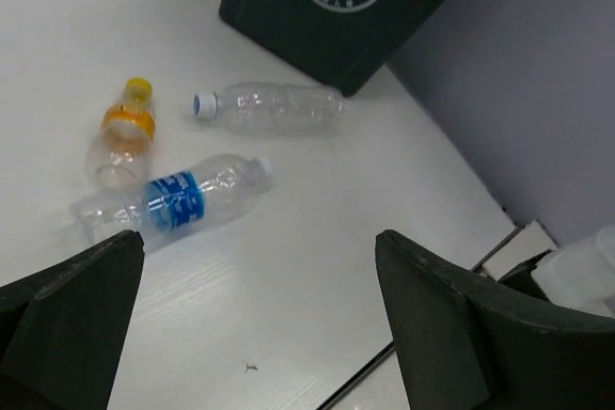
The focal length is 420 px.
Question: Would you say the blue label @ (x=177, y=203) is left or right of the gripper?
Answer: Should be left.

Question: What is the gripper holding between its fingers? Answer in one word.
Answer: Nothing

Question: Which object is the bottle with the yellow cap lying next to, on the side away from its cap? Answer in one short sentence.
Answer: It is lying next to the clear bottle with the blue label.

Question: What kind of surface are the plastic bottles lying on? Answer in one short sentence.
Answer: They are lying on a smooth white surface.

